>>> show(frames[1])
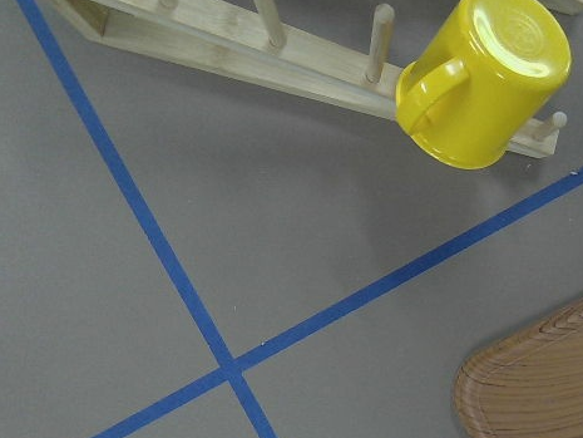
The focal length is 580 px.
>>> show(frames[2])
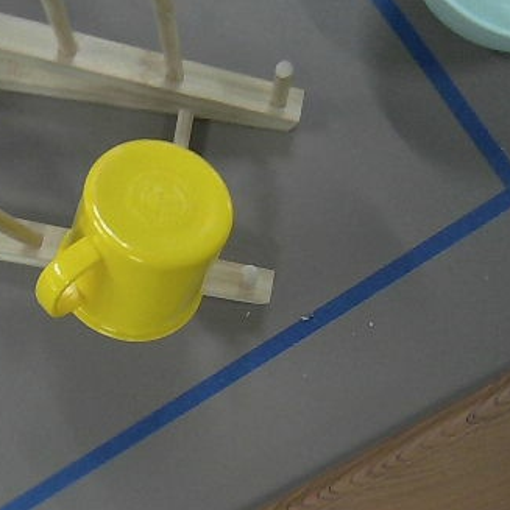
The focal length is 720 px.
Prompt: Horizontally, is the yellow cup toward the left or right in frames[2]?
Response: left

